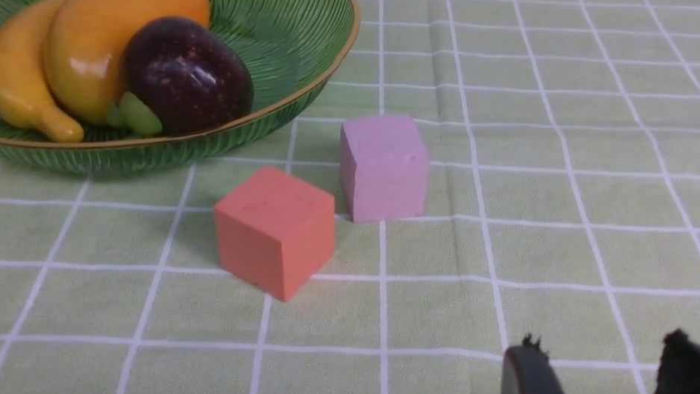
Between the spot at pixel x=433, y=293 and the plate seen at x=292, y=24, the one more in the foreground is the spot at pixel x=433, y=293.
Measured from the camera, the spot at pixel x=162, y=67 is 12 in away.
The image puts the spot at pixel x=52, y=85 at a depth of 14 in.
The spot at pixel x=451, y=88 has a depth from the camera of 16 in.
